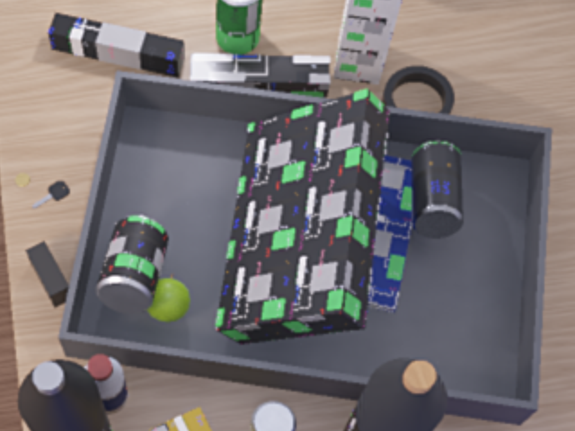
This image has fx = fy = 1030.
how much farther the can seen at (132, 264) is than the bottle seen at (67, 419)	0.2m
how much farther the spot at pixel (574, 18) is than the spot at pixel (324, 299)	0.4m
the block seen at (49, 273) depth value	1.3m
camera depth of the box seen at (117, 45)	1.5m
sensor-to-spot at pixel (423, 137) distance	1.5m
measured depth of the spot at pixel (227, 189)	1.5m
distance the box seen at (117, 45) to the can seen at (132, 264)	0.4m
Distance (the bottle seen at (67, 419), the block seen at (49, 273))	0.3m
